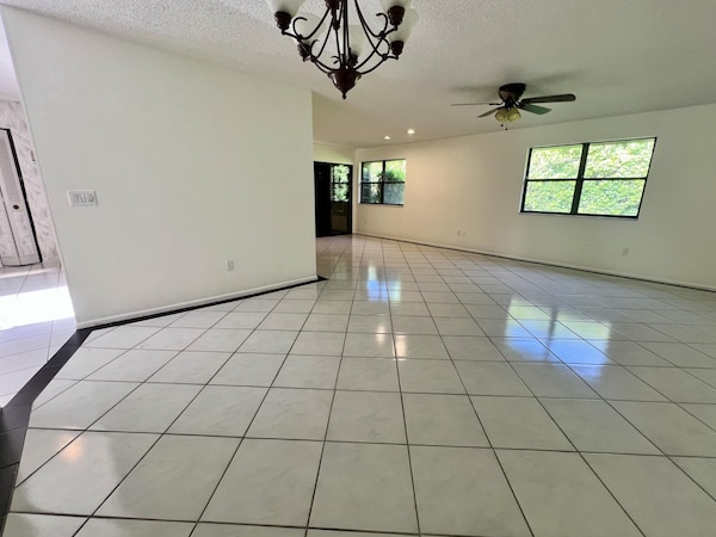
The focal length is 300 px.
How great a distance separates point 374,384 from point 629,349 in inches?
87.8

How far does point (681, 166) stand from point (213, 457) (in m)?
6.23

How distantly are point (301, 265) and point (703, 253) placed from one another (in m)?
5.51

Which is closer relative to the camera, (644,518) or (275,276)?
(644,518)

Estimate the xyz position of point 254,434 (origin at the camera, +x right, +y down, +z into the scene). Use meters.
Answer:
(-0.53, 0.86, 1.54)

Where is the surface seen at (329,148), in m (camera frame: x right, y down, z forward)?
(-0.73, -3.17, 8.07)

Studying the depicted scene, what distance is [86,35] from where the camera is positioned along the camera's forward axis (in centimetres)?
243

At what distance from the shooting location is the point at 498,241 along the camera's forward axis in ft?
20.1

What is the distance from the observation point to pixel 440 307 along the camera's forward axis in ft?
10.9

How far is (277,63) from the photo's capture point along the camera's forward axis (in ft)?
9.68

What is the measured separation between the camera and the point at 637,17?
2.08 metres

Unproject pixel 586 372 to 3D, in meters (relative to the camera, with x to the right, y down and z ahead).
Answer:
(1.64, 0.75, 2.11)

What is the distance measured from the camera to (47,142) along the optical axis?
2380 millimetres

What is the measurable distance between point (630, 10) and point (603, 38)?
0.39 meters

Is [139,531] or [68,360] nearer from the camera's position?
[139,531]

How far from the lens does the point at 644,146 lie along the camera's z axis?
14.4ft

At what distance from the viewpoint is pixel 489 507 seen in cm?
118

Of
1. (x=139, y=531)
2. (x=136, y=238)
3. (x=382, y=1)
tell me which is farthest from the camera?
(x=136, y=238)

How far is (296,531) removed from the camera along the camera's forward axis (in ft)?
3.59

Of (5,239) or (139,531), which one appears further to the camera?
(5,239)

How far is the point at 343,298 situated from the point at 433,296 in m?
1.12

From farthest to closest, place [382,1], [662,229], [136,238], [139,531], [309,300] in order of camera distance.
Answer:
[662,229] > [309,300] > [136,238] > [382,1] > [139,531]

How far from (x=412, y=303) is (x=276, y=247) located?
5.94 ft
